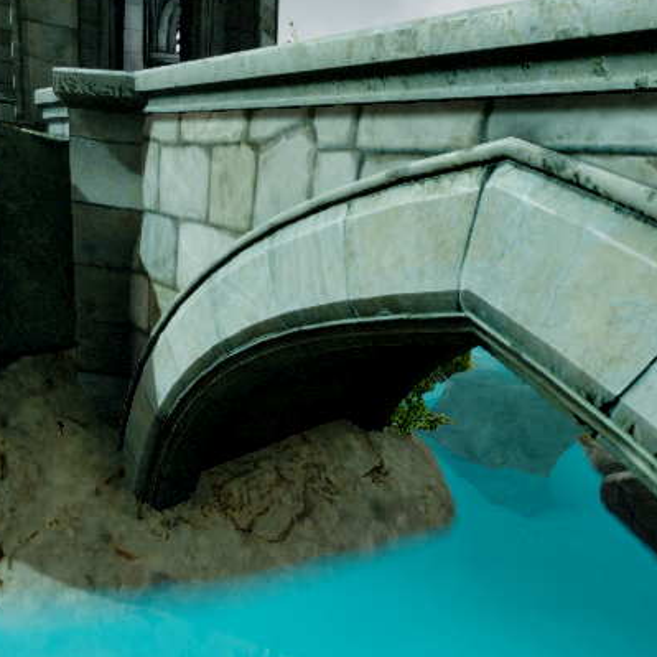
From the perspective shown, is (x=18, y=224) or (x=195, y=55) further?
(x=195, y=55)

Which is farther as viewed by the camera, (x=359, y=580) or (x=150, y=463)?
(x=359, y=580)

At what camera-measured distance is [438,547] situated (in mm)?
7179

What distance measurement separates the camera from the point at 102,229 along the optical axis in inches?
220

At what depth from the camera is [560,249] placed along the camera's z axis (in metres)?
2.25

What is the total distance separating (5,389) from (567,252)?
20.1 feet

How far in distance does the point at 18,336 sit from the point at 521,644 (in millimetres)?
7108

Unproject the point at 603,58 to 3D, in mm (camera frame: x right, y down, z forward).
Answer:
(1013, -983, 2196)

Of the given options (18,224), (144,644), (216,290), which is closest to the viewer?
(216,290)

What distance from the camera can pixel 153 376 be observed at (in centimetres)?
524

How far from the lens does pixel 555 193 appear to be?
90.3 inches

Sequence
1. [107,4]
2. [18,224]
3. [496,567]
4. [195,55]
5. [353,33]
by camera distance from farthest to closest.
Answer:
[195,55] → [107,4] → [496,567] → [18,224] → [353,33]

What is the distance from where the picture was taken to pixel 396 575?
659 centimetres

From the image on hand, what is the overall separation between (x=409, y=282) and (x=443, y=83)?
928 mm

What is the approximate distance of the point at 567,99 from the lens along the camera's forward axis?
7.67 feet

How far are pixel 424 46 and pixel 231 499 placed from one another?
537 centimetres

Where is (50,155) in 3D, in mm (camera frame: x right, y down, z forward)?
(-2990, -1815, 5737)

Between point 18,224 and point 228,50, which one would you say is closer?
point 18,224

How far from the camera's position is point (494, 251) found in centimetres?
246

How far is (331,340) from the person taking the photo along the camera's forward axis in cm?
351

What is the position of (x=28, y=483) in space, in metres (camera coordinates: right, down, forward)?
(-3.41, 1.76, 5.59)

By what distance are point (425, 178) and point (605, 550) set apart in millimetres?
8067

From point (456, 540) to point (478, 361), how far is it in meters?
26.8
